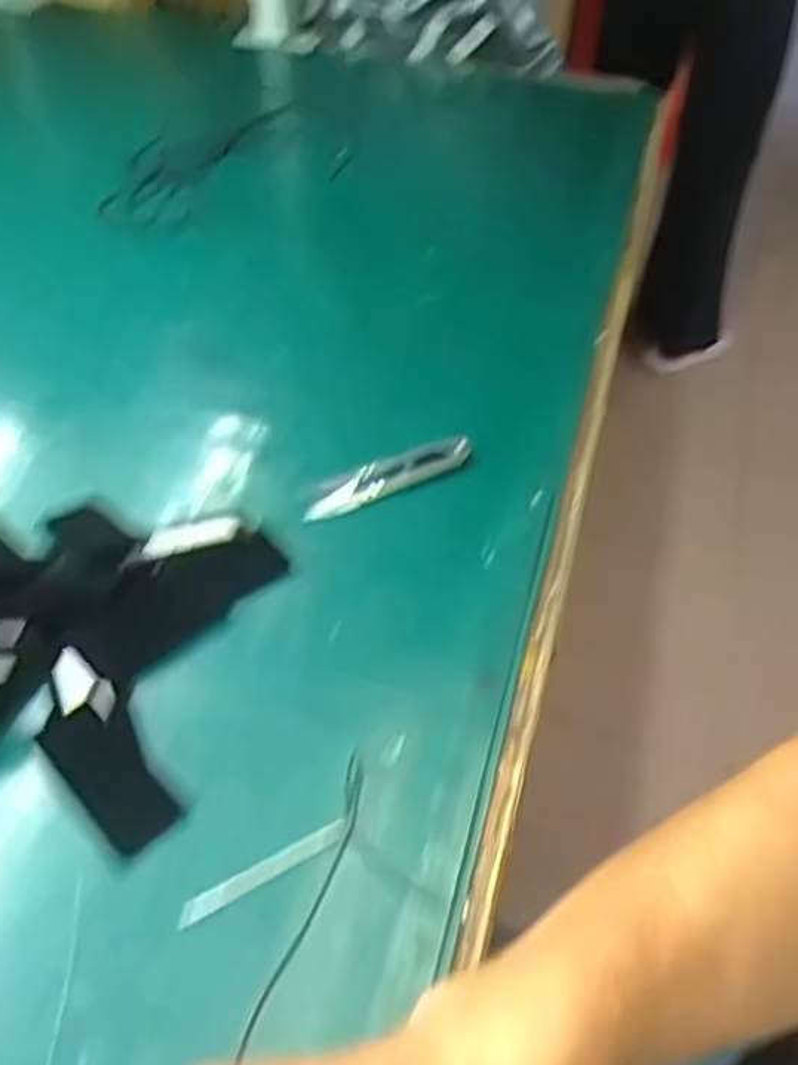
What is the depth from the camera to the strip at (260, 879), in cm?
34.9
